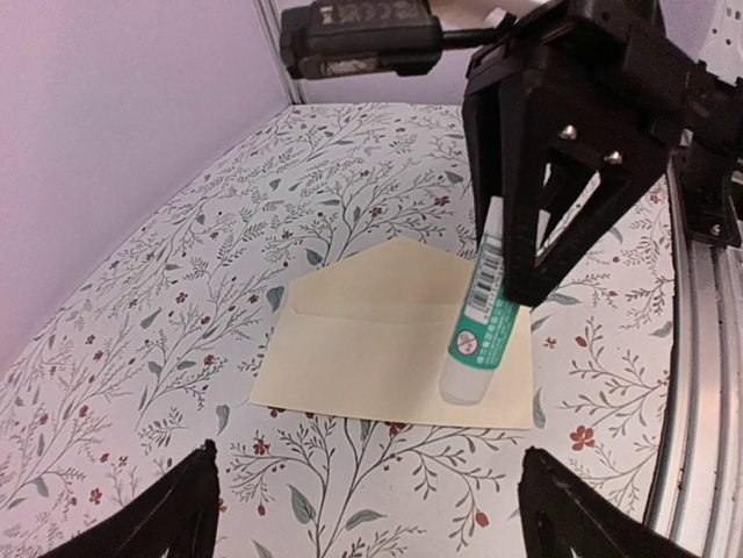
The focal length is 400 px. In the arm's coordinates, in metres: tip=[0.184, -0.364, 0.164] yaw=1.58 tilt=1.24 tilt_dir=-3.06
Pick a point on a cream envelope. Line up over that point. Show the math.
Cream envelope: pixel (356, 348)
Spot straight below the gripper: (421, 541)
Error right in the picture ≈ -0.043 m
Error up in the picture ≈ 0.153 m
Picture right, in the arm's axes = (cos(yaw), sin(yaw)) = (cos(1.58), sin(1.58)) = (-0.009, 1.000)
Picture up, in the arm's axes = (-sin(yaw), cos(yaw)) = (-1.000, -0.009)
Move = error right × picture right + error up × picture up = -0.043 × (-0.009, 1.000) + 0.153 × (-1.000, -0.009) = (-0.153, -0.044) m
Goal = tip + move = (0.184, -0.364) + (-0.153, -0.044) = (0.031, -0.408) m
Length of the move = √((-0.153)² + (-0.044)²) = 0.159 m
Lined up before moving (within 0.02 m)? 0.159 ≥ 0.02, so no
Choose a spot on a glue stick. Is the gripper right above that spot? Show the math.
Glue stick: pixel (485, 320)
Spot straight below the gripper: (421, 541)
Error right in the picture ≈ 0.041 m
Error up in the picture ≈ 0.061 m
Picture right, in the arm's axes = (cos(yaw), sin(yaw)) = (cos(1.58), sin(1.58)) = (-0.009, 1.000)
Picture up, in the arm's axes = (-sin(yaw), cos(yaw)) = (-1.000, -0.009)
Move = error right × picture right + error up × picture up = 0.041 × (-0.009, 1.000) + 0.061 × (-1.000, -0.009) = (-0.061, 0.040) m
Goal = tip + move = (0.184, -0.364) + (-0.061, 0.040) = (0.123, -0.324) m
Length of the move = √((-0.061)² + 0.040²) = 0.073 m
Lined up (within 0.02 m)? 0.073 ≥ 0.02, so no
